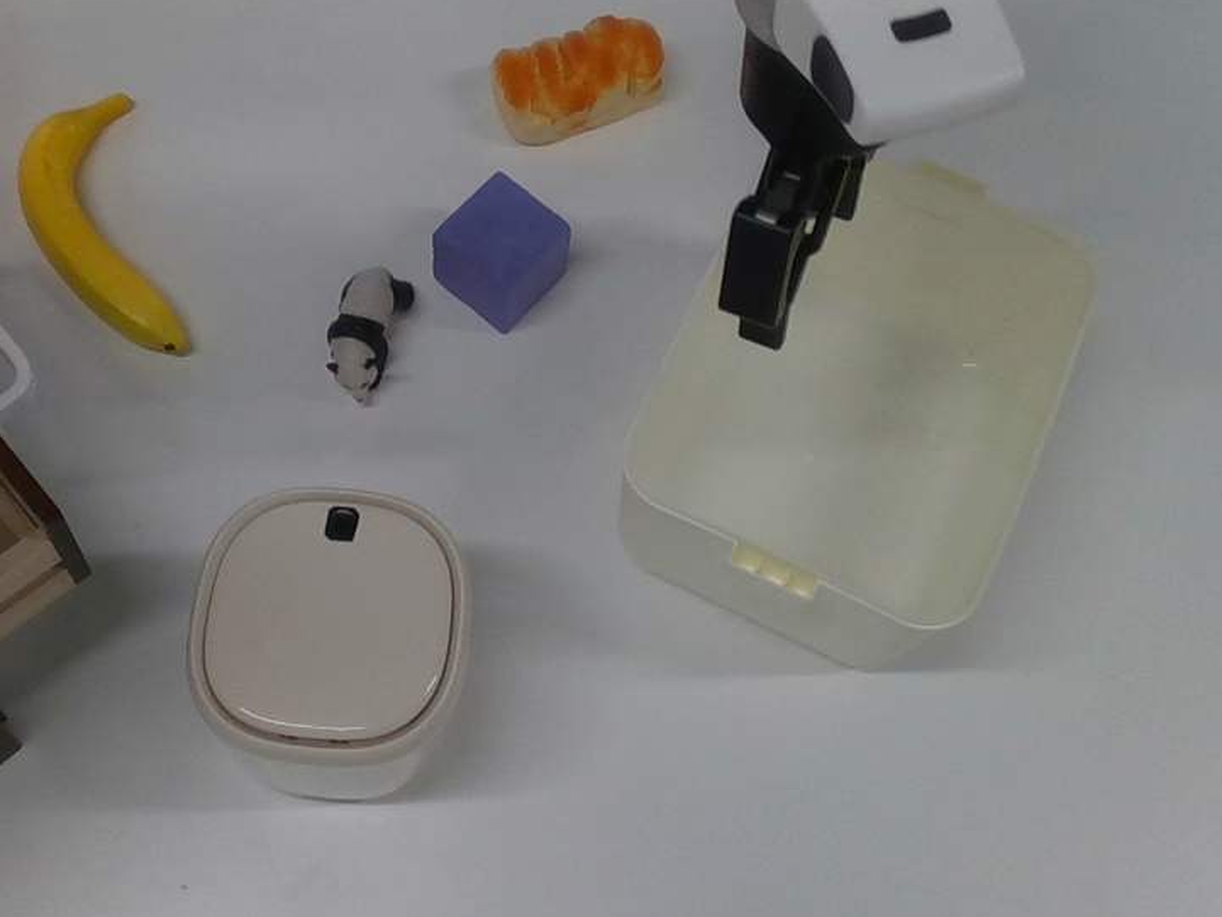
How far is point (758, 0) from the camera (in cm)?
58.0
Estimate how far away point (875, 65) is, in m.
0.54
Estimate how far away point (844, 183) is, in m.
0.66
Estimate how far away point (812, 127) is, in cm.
61.5
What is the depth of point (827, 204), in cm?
65.8
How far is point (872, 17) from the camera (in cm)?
54.6
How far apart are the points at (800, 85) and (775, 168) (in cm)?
4.9
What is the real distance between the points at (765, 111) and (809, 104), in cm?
2.4
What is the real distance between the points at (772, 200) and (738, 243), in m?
0.02
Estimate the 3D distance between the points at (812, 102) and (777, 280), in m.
0.08
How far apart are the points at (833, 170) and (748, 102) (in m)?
0.05
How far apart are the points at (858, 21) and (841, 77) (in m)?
0.02
